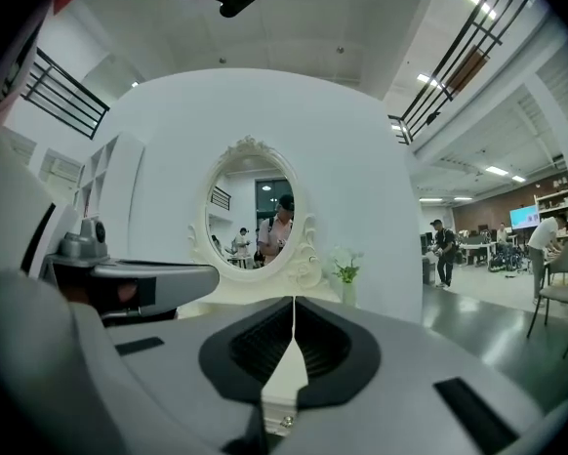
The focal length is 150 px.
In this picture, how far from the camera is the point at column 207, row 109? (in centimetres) Looks like 79.5 cm.
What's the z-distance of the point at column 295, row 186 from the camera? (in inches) 25.2 in, roughly.
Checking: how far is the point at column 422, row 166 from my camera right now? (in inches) Approximately 80.7 in.
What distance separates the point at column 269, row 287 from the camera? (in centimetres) Roughly 61.0 cm from the viewpoint.
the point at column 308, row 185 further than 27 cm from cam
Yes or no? yes
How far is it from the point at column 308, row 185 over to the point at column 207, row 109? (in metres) Roughly 0.915 m.
